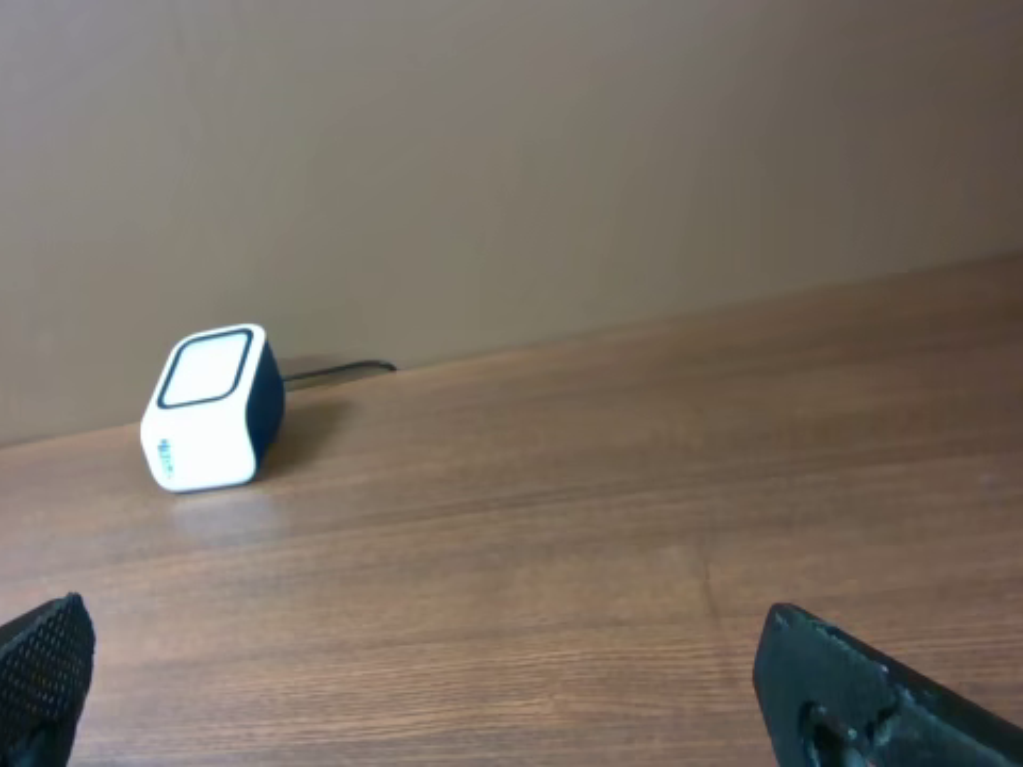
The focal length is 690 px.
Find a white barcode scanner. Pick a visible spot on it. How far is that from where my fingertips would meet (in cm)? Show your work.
Where the fingertips would meet: pixel (422, 634), depth ≈ 9.5 cm
White barcode scanner: pixel (214, 412), depth ≈ 51.1 cm
Forward = object depth − fingertip depth = 51.1 − 9.5 = 41.6 cm
Right of the fingertips ≈ -15.5 cm
Down from the fingertips ≈ -1.2 cm
Distance = √(forward² + right² + down²) = √(41.6² + (-15.5)² + (-1.2)²) = 44.4 cm
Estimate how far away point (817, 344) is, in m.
0.499
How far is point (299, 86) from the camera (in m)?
0.541
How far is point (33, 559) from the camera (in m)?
0.505
